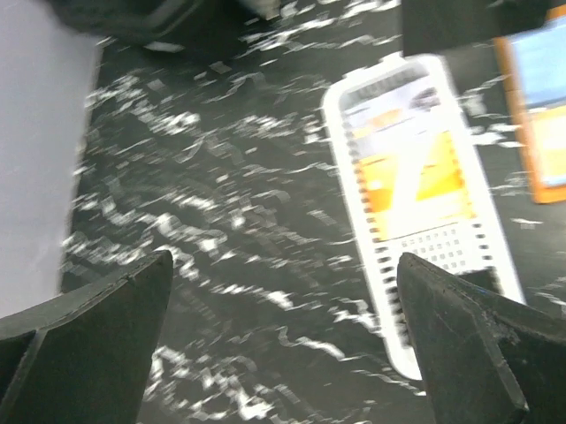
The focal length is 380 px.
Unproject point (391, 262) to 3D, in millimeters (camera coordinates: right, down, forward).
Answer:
(102, 48, 357)

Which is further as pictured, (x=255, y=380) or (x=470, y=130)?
(x=255, y=380)

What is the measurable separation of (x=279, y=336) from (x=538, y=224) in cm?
26.9

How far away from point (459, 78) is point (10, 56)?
51.1cm

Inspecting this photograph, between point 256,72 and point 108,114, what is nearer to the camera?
point 256,72

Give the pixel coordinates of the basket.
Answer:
(363,256)

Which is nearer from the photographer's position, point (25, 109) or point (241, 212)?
point (241, 212)

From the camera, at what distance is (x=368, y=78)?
34.9 centimetres

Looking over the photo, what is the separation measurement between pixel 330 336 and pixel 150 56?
0.429 meters

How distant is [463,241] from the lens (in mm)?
337

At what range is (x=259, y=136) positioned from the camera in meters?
0.439

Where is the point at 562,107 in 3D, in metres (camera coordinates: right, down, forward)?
(0.228, -0.085, 0.304)

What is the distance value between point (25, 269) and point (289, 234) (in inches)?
14.98

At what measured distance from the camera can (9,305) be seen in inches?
20.12

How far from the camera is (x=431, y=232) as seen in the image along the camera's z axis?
34.5cm

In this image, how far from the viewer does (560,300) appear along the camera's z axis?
307 millimetres

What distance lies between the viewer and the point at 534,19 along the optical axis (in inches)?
9.07

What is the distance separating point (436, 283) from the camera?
4.38 inches
